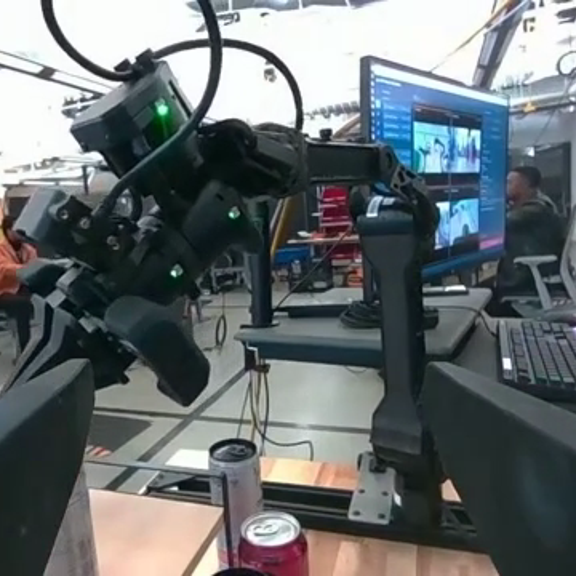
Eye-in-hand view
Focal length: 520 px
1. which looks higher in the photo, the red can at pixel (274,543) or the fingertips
The fingertips.
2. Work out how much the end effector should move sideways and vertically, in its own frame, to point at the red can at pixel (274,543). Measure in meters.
0.043 m to the right, 0.308 m down.
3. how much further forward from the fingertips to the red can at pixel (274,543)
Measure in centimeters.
25.7 cm.
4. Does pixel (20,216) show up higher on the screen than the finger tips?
Yes.
